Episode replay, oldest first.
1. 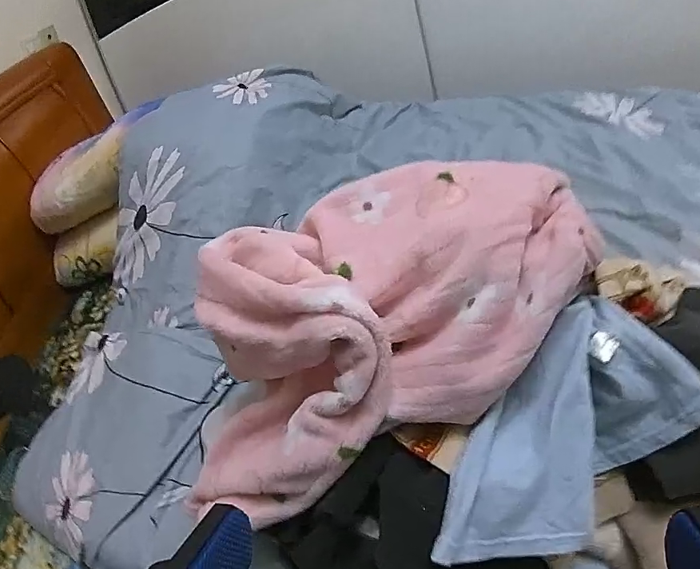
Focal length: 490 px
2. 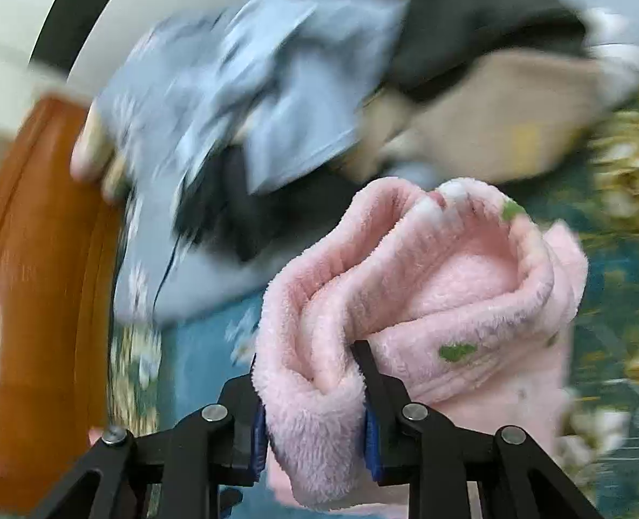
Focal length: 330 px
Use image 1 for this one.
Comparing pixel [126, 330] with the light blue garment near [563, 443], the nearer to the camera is the light blue garment near [563, 443].
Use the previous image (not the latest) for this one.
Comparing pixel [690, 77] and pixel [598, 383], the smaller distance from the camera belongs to pixel [598, 383].
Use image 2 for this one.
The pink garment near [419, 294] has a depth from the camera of 4.9 inches.
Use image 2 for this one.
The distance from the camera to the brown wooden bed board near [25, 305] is 24.4 inches.
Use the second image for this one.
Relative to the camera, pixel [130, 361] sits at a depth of 24.4 inches.
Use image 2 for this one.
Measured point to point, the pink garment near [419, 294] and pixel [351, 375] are 2.0 inches apart.
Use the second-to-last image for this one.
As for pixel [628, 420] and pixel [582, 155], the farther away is pixel [582, 155].
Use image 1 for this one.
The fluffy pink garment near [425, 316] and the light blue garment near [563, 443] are 4.7 inches apart.
